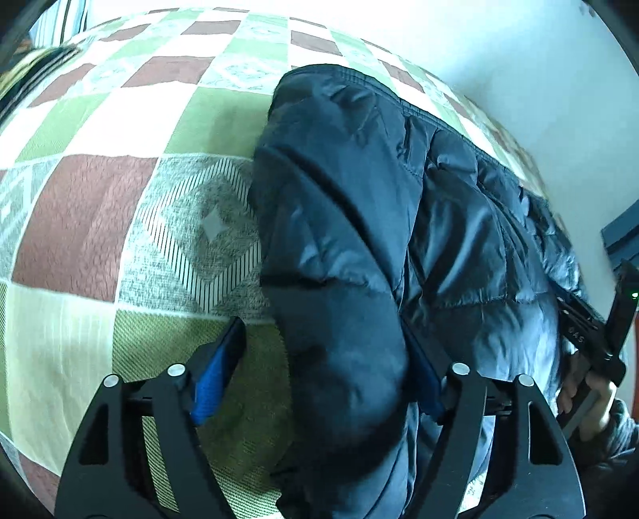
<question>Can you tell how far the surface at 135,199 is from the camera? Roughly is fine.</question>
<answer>Around 12 cm</answer>
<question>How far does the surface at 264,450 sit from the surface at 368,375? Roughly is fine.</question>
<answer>Around 7 cm</answer>
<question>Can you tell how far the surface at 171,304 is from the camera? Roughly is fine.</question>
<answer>Around 11 cm</answer>
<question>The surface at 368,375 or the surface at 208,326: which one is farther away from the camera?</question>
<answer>The surface at 208,326</answer>
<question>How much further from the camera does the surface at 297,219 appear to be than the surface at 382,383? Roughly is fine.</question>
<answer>Around 2 cm</answer>
